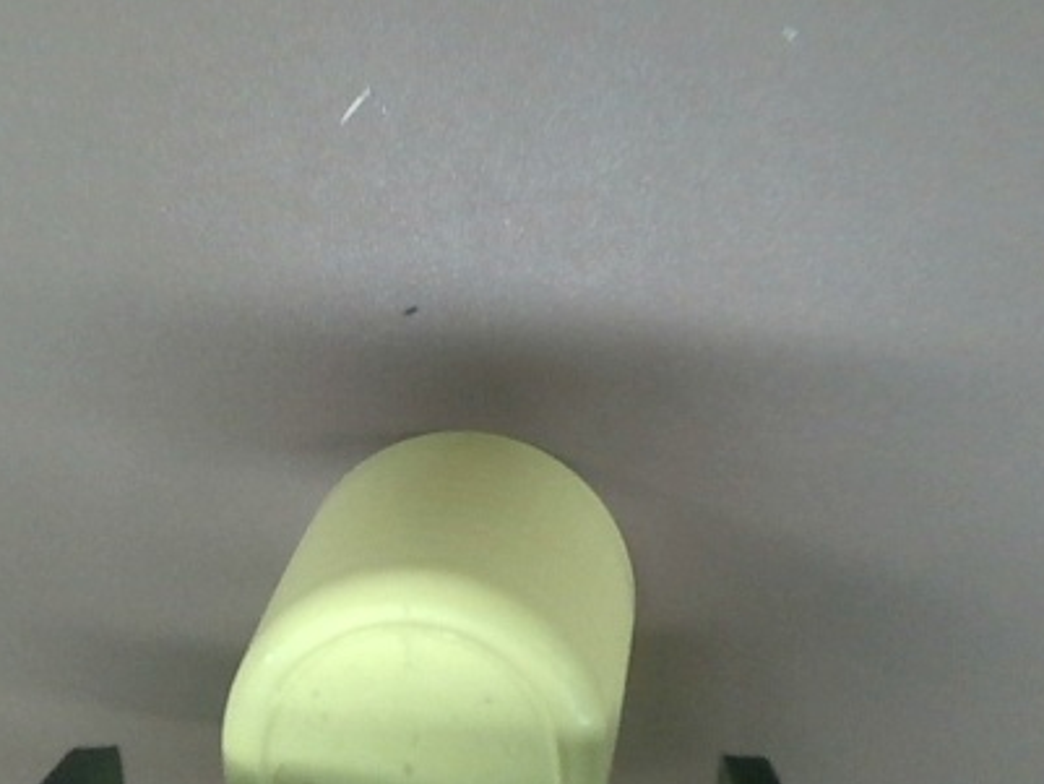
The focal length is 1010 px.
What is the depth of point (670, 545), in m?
0.22
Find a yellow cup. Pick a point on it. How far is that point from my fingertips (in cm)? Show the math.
Where the fingertips would meet: at (429, 780), depth ≈ 16.4 cm
Yellow cup: at (423, 709), depth ≈ 13.9 cm
Ahead = object depth - fingertip depth = 13.9 - 16.4 = -2.5 cm
Right of the fingertips ≈ 0.1 cm
Down from the fingertips ≈ -1.9 cm
Straight-line distance = √(ahead² + right² + down²) = √((-2.5)² + 0.1² + (-1.9)²) = 3.1 cm
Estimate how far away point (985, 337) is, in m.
0.21
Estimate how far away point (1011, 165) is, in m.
0.21
